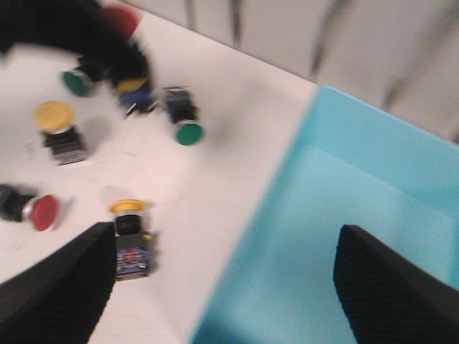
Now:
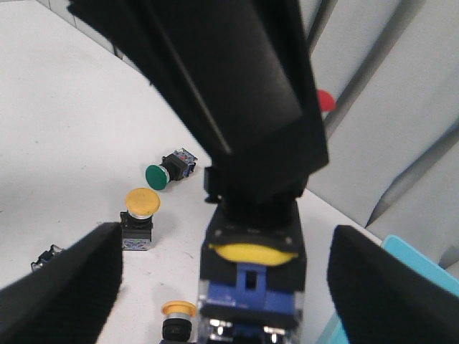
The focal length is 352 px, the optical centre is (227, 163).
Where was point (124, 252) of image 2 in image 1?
[63, 167]
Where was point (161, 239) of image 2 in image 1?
[98, 145]
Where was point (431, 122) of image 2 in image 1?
out of view
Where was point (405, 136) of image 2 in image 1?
out of view
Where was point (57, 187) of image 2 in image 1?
out of view
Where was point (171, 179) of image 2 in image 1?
[95, 80]
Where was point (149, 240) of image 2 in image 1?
[82, 150]
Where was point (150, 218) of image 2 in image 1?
[72, 130]
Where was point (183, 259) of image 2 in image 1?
[125, 158]
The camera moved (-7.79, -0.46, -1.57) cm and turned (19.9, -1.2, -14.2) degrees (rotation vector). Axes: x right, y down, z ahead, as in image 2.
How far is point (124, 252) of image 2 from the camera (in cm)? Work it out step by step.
In image 1: (63, 167)
Lens distortion: small
Without the rotation = (63, 167) rotated by (-19.9, 1.2, 14.2) degrees = (53, 250)
Parallax in x = 53 − 124 = -71 px
Pixels from centre = 53 − 227 = -174 px
Depth = (focal length × move right − pixels from centre × move ahead) / parallax = (352 × (-7.79) − (-174) × (-1.57)) / (-71) = (-2742.08 − 273.18) / (-71) = -3015.26 / (-71) = 42.5 cm
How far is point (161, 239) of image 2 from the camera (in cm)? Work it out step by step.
In image 1: (98, 145)
Lens distortion: small
Without the rotation = (98, 145) rotated by (-19.9, 1.2, 14.2) degrees = (96, 237)
Parallax in x = 96 − 161 = -65 px
Pixels from centre = 96 − 227 = -131 px
Depth = (focal length × move right − pixels from centre × move ahead) / parallax = (352 × (-7.79) − (-131) × (-1.57)) / (-65) = (-2742.08 − 205.67) / (-65) = -2947.75 / (-65) = 45.4 cm
